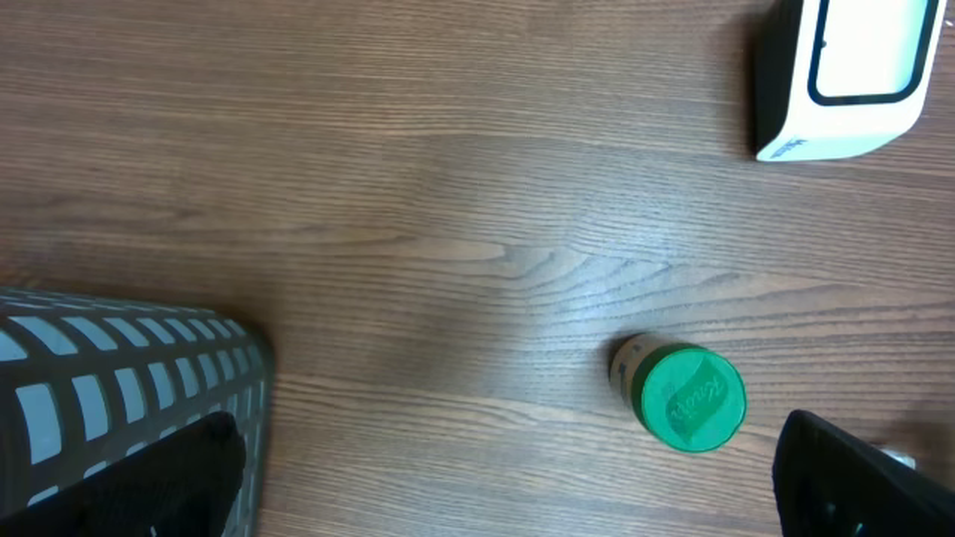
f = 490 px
How far would my fingertips travel in a straight line to get to the white barcode scanner? Measure in metres.
0.363 metres.
What lateral correction lines the TCP up with the grey basket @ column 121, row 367? Measure in metres.
Left: 0.149 metres.
How far does the arm still need to advance before the fingertips are even with the grey basket? Measure in metres.
0.091 metres.
